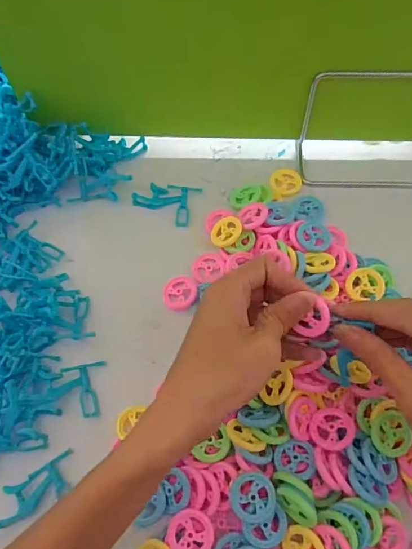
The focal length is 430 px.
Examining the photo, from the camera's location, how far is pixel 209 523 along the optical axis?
277mm

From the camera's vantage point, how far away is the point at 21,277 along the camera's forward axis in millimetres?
362

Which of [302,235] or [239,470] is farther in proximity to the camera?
[302,235]

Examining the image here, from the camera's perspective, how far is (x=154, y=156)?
16.89 inches

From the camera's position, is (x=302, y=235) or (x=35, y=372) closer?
(x=35, y=372)

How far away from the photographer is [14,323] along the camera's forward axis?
33.9cm

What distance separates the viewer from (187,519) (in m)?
0.28

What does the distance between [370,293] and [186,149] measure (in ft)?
0.74

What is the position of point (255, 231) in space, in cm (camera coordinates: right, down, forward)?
(4.3, -3.7, 37.9)

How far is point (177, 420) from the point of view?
228 millimetres

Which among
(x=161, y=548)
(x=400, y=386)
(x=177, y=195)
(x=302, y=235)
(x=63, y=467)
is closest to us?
(x=400, y=386)

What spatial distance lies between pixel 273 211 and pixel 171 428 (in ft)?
0.72

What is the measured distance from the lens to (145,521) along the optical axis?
28.6 cm

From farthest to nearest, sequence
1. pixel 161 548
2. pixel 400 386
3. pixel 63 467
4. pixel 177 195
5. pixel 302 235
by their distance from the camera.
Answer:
pixel 177 195, pixel 302 235, pixel 63 467, pixel 161 548, pixel 400 386

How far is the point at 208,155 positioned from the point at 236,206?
0.07m

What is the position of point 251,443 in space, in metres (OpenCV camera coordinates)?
(0.032, 0.117, 0.295)

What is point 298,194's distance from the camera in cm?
40.6

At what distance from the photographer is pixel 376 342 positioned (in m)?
0.26

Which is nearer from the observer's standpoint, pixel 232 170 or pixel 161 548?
pixel 161 548

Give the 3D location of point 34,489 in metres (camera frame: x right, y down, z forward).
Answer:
(-0.121, 0.151, 0.298)

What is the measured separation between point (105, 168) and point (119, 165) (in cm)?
1.5

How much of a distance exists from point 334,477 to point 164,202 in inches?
10.51
